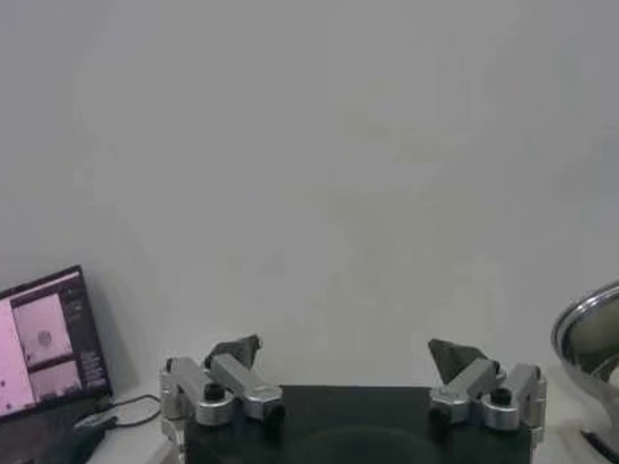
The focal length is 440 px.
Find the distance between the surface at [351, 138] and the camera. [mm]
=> About 717 mm.
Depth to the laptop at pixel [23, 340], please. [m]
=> I'd estimate 0.864 m.
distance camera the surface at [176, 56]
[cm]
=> Roughly 78.1 cm.
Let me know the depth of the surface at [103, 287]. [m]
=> 0.861 m from the camera.
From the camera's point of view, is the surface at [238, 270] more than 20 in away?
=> Yes
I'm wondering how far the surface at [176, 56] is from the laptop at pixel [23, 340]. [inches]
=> Around 24.4 in, point to point.
